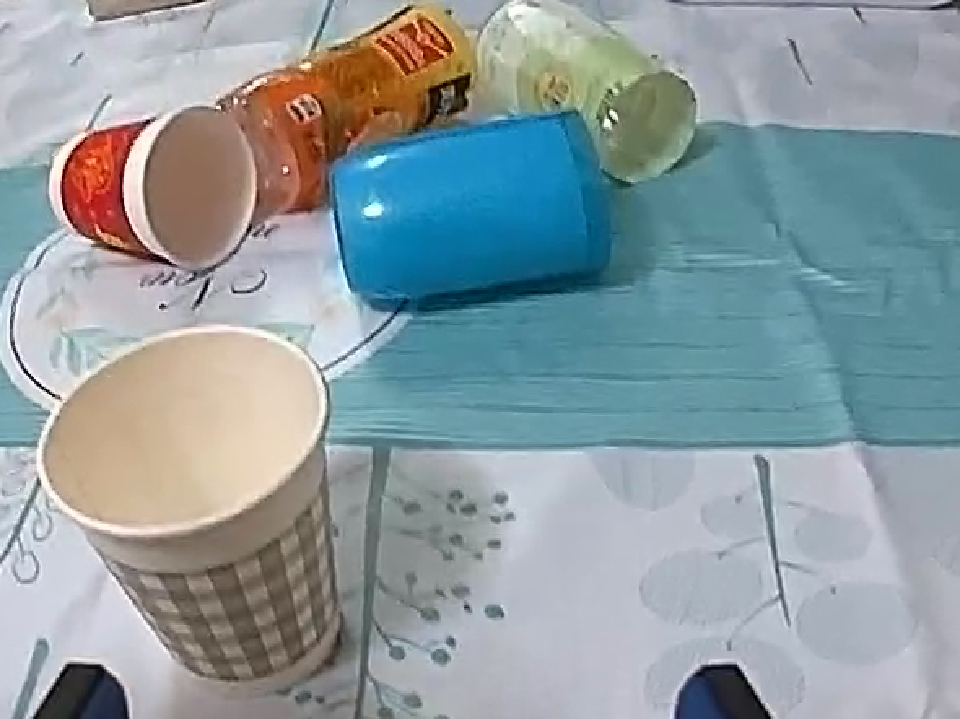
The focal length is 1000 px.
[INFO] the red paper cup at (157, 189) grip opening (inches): 2.4
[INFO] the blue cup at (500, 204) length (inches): 4.0
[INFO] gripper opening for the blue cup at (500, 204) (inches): 2.5
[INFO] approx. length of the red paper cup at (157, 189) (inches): 3.6
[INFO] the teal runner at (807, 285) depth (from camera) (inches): 14.7
